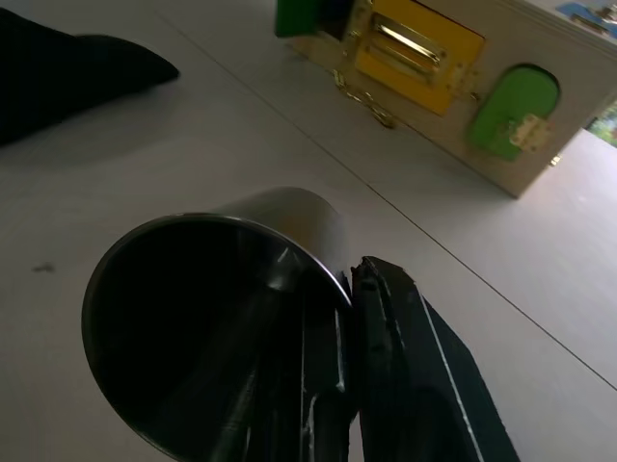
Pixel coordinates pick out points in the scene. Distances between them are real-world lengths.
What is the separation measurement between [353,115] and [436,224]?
14.3 centimetres

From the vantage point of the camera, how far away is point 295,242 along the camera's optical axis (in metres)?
0.072

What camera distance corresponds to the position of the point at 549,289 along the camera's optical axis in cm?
27.0

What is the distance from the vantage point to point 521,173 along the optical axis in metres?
0.326

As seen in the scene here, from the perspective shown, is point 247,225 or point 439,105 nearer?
point 247,225

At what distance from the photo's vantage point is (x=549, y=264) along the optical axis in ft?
0.947

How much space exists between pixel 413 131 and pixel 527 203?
0.123 meters

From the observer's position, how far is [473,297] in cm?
24.8

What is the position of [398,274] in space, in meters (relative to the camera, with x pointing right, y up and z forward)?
(0.019, -0.009, 0.078)

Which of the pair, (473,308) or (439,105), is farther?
(439,105)

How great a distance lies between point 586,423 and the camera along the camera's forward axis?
0.673 ft

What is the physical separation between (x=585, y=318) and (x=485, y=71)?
7.96 inches

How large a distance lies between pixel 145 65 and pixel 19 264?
0.596 feet

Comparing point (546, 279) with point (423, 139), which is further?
point (423, 139)

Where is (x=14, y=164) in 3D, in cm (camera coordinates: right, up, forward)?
(-17.9, 4.1, 22.9)

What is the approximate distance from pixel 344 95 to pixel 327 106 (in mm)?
33

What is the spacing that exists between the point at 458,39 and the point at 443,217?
0.147 meters

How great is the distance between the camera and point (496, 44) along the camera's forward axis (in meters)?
0.295

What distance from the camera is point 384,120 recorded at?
0.369 metres

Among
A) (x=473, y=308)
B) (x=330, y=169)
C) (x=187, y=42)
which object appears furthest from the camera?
(x=187, y=42)

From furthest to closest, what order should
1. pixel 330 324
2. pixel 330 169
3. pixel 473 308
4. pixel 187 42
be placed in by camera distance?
pixel 187 42
pixel 330 169
pixel 473 308
pixel 330 324

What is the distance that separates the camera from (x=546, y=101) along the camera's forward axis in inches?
11.36

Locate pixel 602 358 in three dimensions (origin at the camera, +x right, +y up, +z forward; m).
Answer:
(0.187, -0.082, 0.238)
